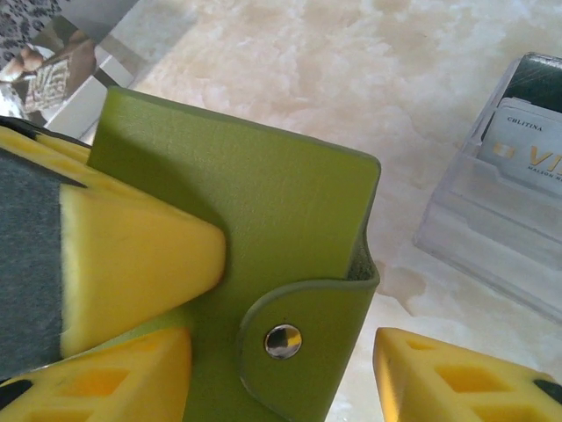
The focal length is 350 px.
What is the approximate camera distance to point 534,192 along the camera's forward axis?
21.3cm

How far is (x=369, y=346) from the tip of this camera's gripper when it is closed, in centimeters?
16.6

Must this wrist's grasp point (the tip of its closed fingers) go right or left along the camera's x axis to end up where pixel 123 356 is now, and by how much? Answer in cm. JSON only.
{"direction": "left", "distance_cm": 3.4}

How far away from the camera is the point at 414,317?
0.234 metres

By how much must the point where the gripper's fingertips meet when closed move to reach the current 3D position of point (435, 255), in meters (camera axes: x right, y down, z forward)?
(0.109, -0.007, 0.150)

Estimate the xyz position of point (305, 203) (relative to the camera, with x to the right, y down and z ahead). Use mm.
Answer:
(6, -3, 88)

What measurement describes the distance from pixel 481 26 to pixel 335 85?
13.1 centimetres

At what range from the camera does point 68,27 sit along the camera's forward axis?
1.487 feet

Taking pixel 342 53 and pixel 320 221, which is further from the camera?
pixel 342 53

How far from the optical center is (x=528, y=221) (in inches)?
9.04

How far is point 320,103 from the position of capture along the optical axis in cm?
32.3

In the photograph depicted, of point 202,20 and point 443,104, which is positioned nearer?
point 443,104

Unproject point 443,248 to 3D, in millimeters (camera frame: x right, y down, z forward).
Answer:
(115, 24, 242)

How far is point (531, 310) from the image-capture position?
0.214 metres

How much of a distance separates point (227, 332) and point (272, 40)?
1.172ft

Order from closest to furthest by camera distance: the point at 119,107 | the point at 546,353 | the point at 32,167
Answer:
the point at 32,167, the point at 119,107, the point at 546,353

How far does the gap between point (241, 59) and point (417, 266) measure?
28.5 centimetres

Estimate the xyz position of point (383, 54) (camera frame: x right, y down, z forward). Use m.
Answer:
(0.095, -0.148, 0.319)

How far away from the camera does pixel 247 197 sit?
0.290ft

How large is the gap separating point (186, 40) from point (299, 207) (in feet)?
1.370

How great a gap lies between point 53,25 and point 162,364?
22.41 inches

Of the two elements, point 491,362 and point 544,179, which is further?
point 544,179

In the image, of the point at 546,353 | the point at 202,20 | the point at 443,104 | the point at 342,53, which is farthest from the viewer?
the point at 202,20

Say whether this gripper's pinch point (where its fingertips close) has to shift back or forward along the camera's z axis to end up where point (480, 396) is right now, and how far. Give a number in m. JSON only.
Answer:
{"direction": "back", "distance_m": 0.034}

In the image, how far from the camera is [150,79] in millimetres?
422

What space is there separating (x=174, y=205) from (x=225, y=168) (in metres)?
0.017

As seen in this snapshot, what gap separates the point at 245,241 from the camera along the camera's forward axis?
3.56 inches
